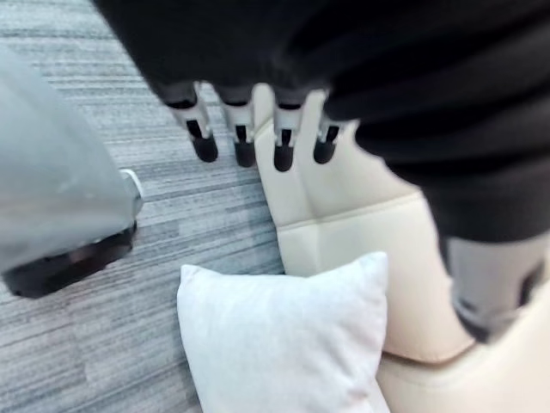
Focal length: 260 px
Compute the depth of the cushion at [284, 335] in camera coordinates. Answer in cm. 28.2 cm.
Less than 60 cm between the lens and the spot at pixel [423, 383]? Yes
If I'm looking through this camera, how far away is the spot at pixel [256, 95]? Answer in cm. Depth: 45.5 cm.
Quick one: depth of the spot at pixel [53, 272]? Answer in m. The spot at pixel [53, 272] sits about 0.260 m away.
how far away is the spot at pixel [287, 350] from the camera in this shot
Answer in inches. The camera is 10.8 in from the spot at pixel [287, 350].
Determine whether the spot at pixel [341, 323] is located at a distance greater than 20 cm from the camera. Yes
